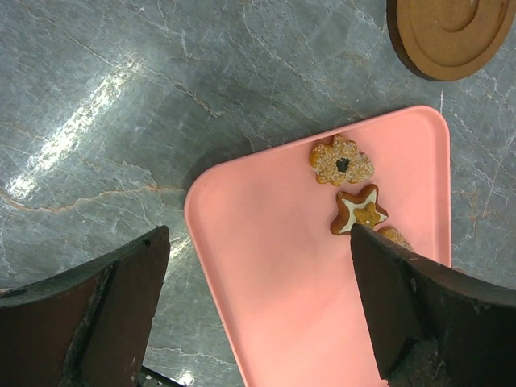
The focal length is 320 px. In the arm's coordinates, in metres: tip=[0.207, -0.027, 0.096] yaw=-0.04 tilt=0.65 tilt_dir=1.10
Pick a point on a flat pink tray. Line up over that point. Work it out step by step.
Flat pink tray: at (306, 274)
Where the gripper would land: (223, 190)
Error right in the image ≈ 0.068 m
Error up in the image ≈ -0.082 m
Image right, in the arm's axes = (cos(yaw), sin(yaw)) = (cos(-0.04), sin(-0.04)) = (0.999, -0.040)
Image up, in the arm's axes = (-sin(yaw), cos(yaw)) = (0.040, 0.999)
Move = error right * image right + error up * image up = 0.068 * (0.999, -0.040) + (-0.082) * (0.040, 0.999) = (0.065, -0.085) m
Target = tip + move = (0.207, -0.027) + (0.065, -0.085) = (0.272, -0.112) m
Length of the move = sqrt(0.065^2 + (-0.085)^2) = 0.107 m
Lined up to begin with (within 0.02 m)? 0.107 >= 0.02, so no
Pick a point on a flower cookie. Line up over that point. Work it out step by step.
Flower cookie: at (341, 163)
Where the gripper would land: (223, 190)
Error right in the image ≈ 0.087 m
Error up in the image ≈ 0.016 m
Image right, in the arm's axes = (cos(yaw), sin(yaw)) = (cos(-0.04), sin(-0.04)) = (0.999, -0.040)
Image up, in the arm's axes = (-sin(yaw), cos(yaw)) = (0.040, 0.999)
Move = error right * image right + error up * image up = 0.087 * (0.999, -0.040) + 0.016 * (0.040, 0.999) = (0.088, 0.013) m
Target = tip + move = (0.207, -0.027) + (0.088, 0.013) = (0.295, -0.014) m
Length of the move = sqrt(0.088^2 + 0.013^2) = 0.089 m
Lined up to begin with (within 0.02 m)? 0.089 >= 0.02, so no
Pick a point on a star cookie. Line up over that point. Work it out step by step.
Star cookie: at (359, 211)
Where the gripper would land: (223, 190)
Error right in the image ≈ 0.105 m
Error up in the image ≈ -0.024 m
Image right, in the arm's axes = (cos(yaw), sin(yaw)) = (cos(-0.04), sin(-0.04)) = (0.999, -0.040)
Image up, in the arm's axes = (-sin(yaw), cos(yaw)) = (0.040, 0.999)
Move = error right * image right + error up * image up = 0.105 * (0.999, -0.040) + (-0.024) * (0.040, 0.999) = (0.104, -0.028) m
Target = tip + move = (0.207, -0.027) + (0.104, -0.028) = (0.311, -0.055) m
Length of the move = sqrt(0.104^2 + (-0.028)^2) = 0.108 m
Lined up to begin with (within 0.02 m)? 0.108 >= 0.02, so no
